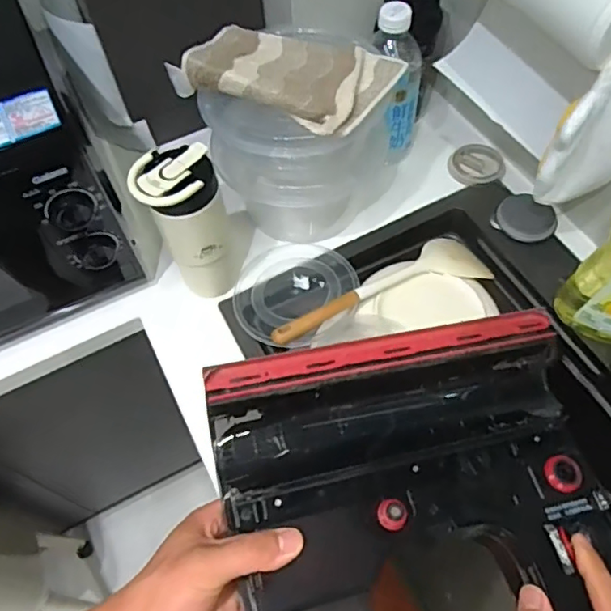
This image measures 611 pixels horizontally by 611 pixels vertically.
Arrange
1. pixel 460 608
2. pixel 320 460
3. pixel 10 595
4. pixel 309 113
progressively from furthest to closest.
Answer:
pixel 10 595 > pixel 460 608 > pixel 309 113 > pixel 320 460

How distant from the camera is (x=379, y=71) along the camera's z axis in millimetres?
654

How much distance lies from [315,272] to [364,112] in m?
0.23

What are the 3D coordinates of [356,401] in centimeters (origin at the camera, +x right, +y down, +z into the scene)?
(3.8, 7.3, 42.9)

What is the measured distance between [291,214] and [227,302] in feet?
0.48

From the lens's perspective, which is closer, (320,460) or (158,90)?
(320,460)

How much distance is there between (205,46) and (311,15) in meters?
0.19

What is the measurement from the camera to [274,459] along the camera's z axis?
0.41 metres

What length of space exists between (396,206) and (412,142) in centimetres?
13.3

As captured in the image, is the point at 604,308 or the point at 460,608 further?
the point at 460,608

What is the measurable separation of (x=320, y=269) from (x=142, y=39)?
0.40 meters

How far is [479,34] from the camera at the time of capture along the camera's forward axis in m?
0.75

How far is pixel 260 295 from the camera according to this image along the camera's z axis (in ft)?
2.50

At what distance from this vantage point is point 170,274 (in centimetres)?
77.8

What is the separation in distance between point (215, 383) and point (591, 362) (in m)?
0.52

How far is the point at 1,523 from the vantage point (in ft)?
2.99

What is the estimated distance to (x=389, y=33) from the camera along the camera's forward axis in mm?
709

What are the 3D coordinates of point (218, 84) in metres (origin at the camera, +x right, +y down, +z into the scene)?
(-0.097, -0.247, 0.635)

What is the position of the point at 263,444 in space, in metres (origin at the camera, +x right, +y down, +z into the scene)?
(-0.030, 0.100, 0.410)

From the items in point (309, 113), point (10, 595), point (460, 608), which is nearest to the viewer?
point (309, 113)

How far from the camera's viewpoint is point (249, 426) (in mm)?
414

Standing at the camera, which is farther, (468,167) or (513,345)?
(468,167)

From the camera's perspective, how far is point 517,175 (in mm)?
831
